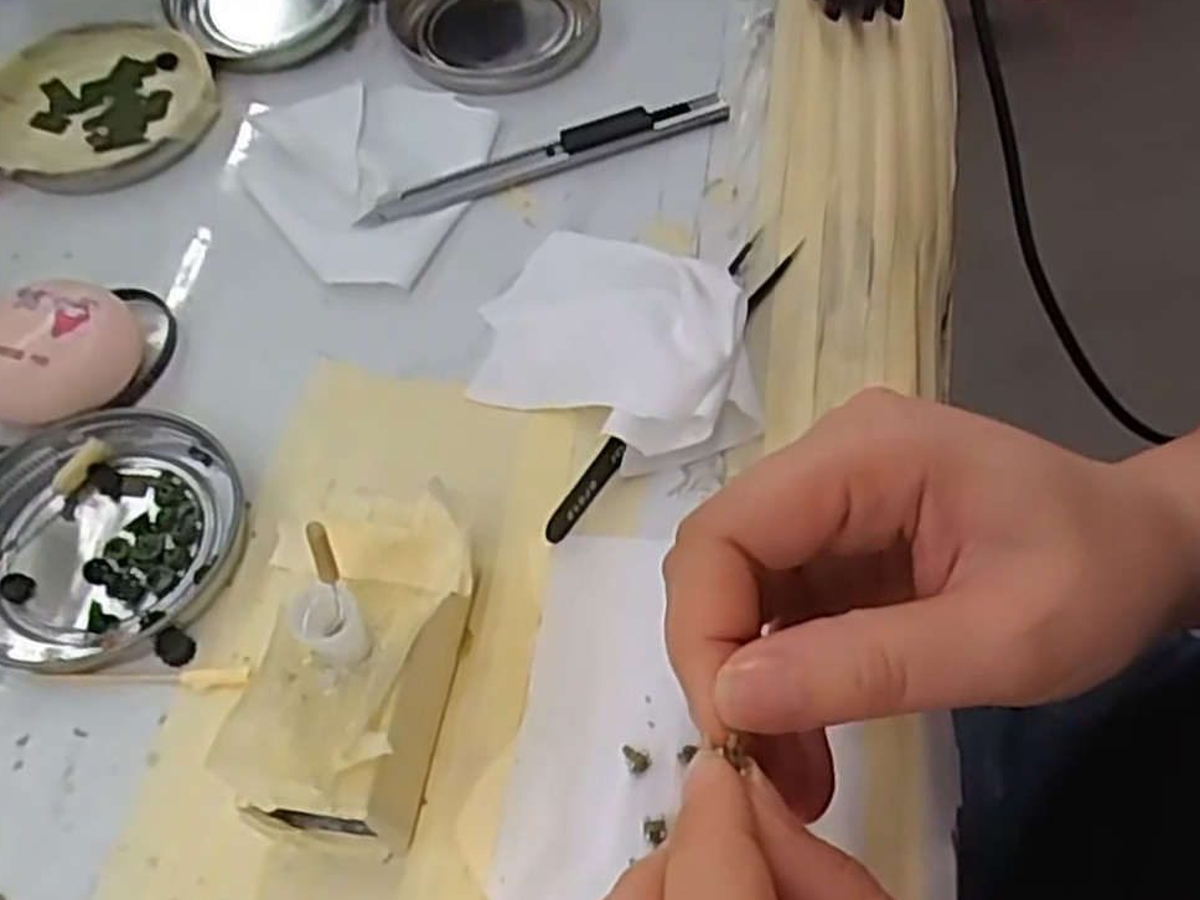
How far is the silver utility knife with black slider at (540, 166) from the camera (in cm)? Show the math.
Edges: (363, 217), (725, 102)
Actual size ≈ 13.2 cm
Size in pixels = √((725 - 363)² + (217 - 102)²) = 380 px
Focal length ≈ 980 px
Depth = focal length × actual size / size in pixels = 980 × 13.2 / 380 = 34.0 cm
